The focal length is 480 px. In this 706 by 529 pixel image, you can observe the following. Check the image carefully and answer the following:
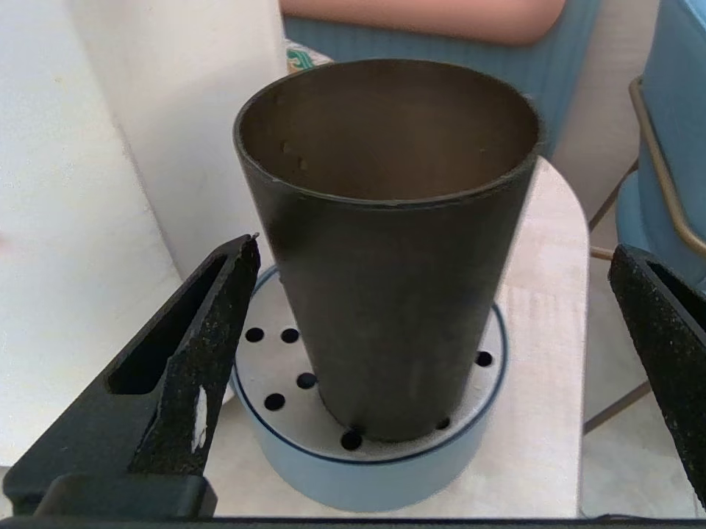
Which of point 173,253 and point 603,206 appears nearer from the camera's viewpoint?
point 173,253

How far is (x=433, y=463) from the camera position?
0.634ft

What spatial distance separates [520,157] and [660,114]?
721mm

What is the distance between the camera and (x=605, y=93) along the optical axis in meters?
0.993

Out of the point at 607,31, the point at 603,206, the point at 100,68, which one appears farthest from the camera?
the point at 603,206

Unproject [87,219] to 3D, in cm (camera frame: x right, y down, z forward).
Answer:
(-7.9, -1.3, 15.0)

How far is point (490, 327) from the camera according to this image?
0.735 feet

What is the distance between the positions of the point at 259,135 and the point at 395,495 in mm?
157

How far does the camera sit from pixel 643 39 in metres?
0.900

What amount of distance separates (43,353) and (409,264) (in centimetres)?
14.2

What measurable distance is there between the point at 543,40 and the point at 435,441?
0.956m

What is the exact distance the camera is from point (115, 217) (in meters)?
0.153

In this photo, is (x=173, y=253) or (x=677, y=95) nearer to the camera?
(x=173, y=253)

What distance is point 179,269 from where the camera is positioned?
0.178m

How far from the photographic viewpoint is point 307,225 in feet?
0.385

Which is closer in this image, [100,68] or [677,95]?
[100,68]

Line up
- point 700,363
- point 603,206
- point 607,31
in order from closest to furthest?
point 700,363, point 607,31, point 603,206

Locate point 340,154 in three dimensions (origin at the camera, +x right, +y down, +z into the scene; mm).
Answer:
(-4, -38, 167)

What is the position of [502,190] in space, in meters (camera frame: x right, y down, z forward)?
(0.035, -0.017, 0.110)

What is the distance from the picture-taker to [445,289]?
0.128 metres

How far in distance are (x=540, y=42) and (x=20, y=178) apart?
1.002 metres

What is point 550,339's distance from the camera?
0.273 meters

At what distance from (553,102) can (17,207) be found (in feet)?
3.474
